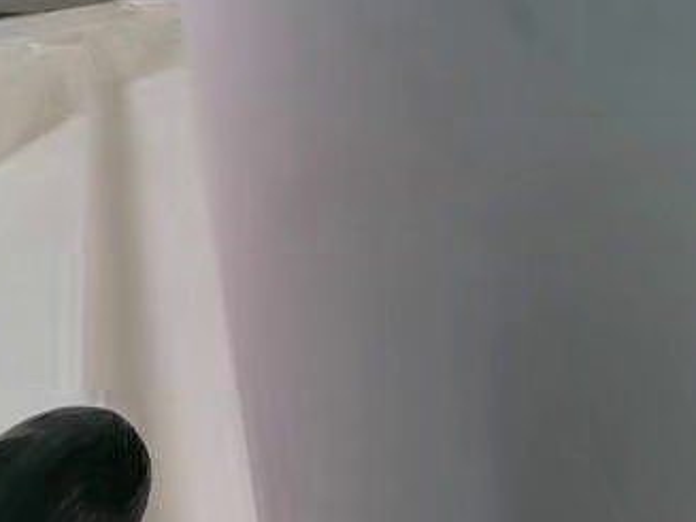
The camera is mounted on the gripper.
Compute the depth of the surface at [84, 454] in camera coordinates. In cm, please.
7.9 centimeters
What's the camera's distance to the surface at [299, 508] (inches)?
2.2 inches
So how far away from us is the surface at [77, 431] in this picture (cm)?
8.3 centimeters
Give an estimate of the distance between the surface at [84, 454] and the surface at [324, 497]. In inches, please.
1.3 inches
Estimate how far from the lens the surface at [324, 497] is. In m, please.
0.056 meters
